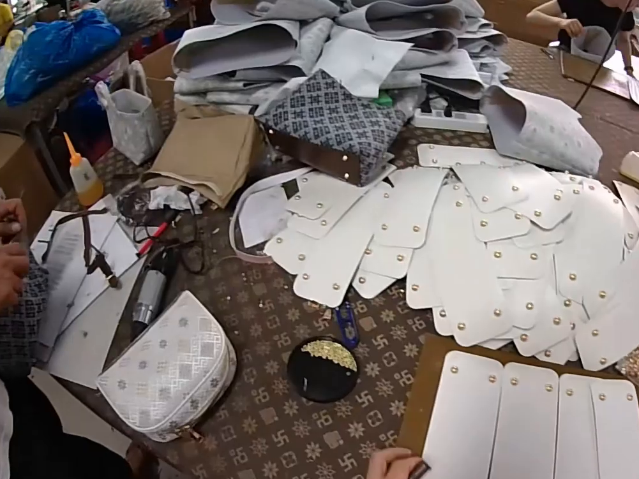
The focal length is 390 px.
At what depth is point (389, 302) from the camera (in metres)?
0.60

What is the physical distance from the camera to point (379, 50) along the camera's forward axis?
2.656 feet

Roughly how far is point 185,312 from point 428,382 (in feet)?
1.14

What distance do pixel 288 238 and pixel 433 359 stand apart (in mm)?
321

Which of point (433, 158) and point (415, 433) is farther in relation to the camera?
point (433, 158)

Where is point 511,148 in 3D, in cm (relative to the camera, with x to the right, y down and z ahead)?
(40.8, -20.6, 76.4)

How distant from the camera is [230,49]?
2.841 feet

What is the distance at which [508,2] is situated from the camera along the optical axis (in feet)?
5.63

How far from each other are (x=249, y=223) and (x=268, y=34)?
47.2 cm

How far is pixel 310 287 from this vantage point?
0.62 meters

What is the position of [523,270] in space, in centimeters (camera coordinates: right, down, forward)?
(28.7, 4.3, 50.0)

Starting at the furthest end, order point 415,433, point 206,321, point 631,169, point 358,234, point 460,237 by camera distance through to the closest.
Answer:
point 631,169
point 358,234
point 460,237
point 206,321
point 415,433

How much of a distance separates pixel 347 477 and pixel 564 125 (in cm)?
82.6

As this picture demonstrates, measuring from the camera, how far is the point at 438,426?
17.50 inches

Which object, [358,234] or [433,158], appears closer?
[358,234]

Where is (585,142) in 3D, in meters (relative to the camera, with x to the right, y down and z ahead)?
(0.593, -0.237, 0.729)

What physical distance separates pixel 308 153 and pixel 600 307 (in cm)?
61.7

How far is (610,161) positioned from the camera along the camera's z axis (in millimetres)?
808

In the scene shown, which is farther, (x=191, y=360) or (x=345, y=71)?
(x=345, y=71)

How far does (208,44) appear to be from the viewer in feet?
2.90

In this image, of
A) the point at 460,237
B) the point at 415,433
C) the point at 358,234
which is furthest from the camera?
the point at 358,234

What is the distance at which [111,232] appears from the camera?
2.412 feet

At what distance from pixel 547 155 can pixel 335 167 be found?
1.501ft
